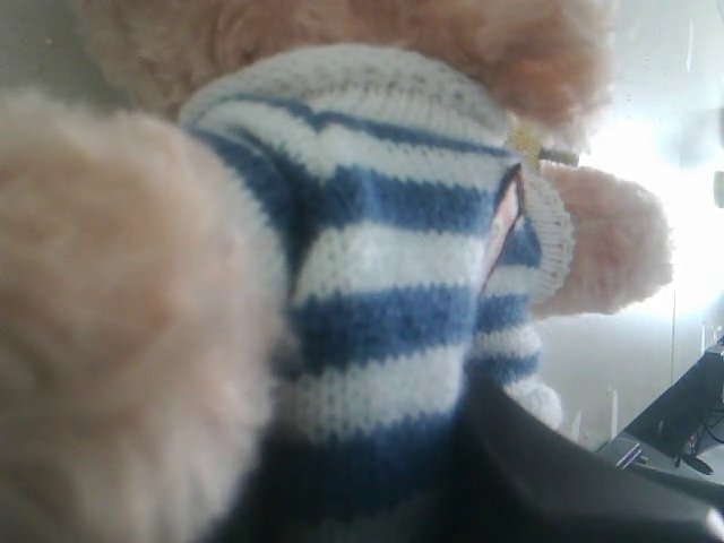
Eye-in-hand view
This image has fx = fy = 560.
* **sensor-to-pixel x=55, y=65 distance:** 0.165 meters.
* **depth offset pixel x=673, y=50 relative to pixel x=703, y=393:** -0.313 meters.
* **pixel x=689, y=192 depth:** 0.914 meters.
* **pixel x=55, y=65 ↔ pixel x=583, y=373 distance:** 0.506 meters.
